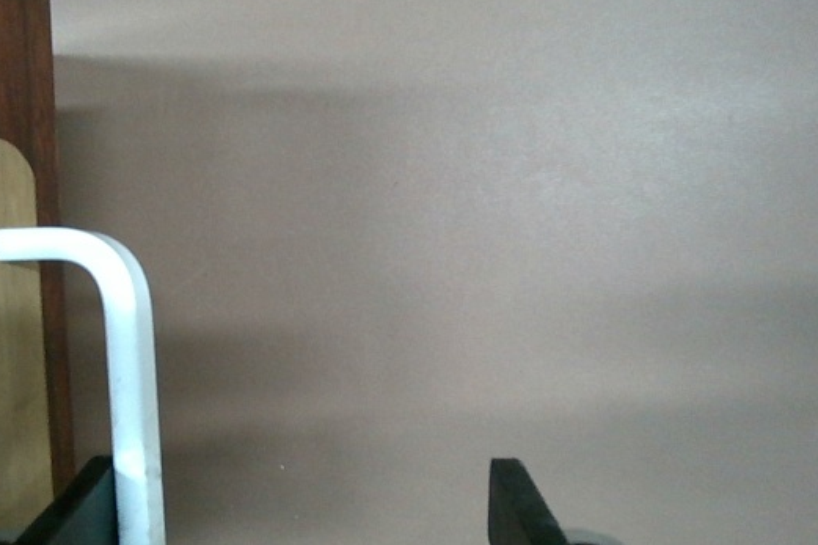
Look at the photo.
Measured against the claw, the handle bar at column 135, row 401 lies left.
